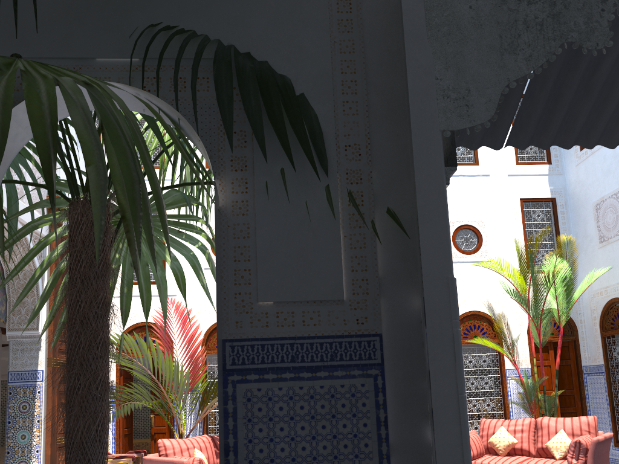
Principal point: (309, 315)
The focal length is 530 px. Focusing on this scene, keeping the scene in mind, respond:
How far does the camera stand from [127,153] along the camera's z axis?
1.20 metres

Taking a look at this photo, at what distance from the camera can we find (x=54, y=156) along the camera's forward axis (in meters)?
1.08

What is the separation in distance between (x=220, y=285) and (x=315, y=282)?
0.28 meters

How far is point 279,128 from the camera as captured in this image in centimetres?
155

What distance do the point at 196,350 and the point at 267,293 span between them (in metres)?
3.85

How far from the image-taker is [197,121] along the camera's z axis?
4.94ft

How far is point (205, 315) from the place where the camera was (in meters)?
6.17

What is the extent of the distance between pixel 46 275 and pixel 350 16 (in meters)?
3.55

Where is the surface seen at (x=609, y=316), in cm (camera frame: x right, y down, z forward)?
(341, 1, 601)

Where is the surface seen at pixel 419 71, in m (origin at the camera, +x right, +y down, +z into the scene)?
(0.29, -0.64, 1.40)

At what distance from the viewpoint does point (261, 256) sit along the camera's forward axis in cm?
158

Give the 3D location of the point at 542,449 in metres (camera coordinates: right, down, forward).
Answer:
(2.18, 1.25, 4.95)

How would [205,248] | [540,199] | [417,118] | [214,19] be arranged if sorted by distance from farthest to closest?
[540,199], [205,248], [214,19], [417,118]

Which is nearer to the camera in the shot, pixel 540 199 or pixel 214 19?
pixel 214 19

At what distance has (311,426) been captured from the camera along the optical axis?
1.52m

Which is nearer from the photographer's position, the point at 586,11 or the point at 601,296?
the point at 586,11

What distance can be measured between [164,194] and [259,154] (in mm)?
1104

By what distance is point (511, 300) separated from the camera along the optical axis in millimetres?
6468

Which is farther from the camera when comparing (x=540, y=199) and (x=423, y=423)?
(x=540, y=199)

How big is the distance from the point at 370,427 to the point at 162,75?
1250mm

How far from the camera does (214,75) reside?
1.55 metres

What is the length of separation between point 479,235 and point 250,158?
5.46 m

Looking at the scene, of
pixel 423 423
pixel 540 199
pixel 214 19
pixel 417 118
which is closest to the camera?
pixel 417 118
